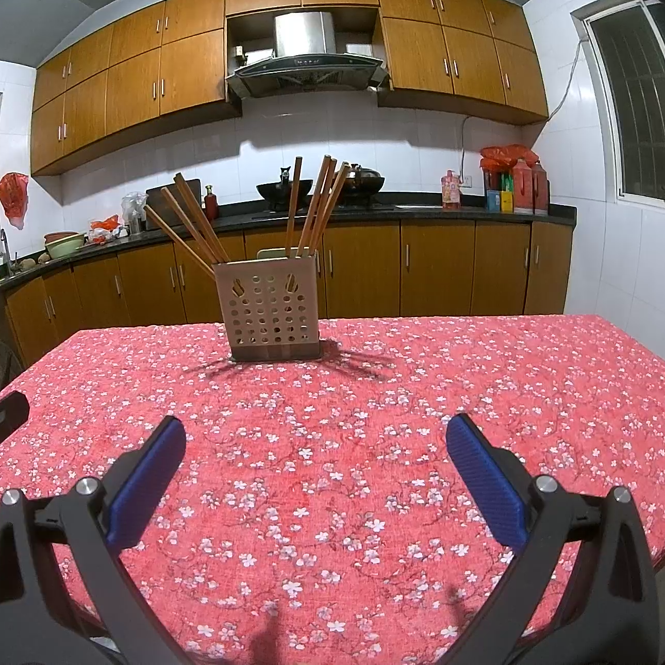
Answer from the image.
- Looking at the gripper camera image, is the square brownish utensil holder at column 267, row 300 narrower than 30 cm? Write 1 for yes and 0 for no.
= 1
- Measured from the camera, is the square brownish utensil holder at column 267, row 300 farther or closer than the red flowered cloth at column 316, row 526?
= farther
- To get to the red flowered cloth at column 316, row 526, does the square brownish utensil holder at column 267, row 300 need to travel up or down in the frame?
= down
